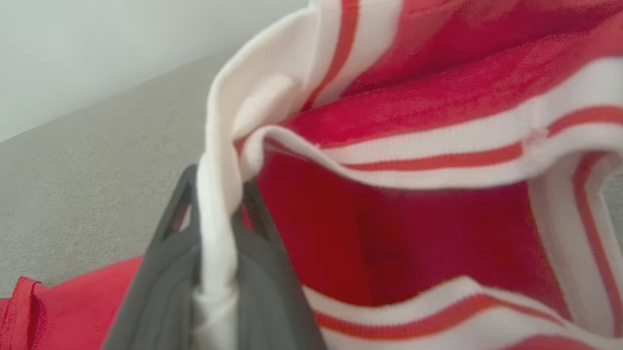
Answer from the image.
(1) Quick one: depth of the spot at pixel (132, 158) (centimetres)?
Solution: Approx. 34.5 centimetres.
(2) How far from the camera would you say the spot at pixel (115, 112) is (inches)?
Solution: Approx. 16.6 inches.
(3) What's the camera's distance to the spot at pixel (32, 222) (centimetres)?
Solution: Approx. 35.6 centimetres.
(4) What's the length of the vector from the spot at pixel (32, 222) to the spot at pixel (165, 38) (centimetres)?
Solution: Approx. 31.6 centimetres.
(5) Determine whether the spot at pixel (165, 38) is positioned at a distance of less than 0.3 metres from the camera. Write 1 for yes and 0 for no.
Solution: 0
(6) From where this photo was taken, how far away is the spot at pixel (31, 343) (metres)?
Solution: Approx. 0.265 metres.
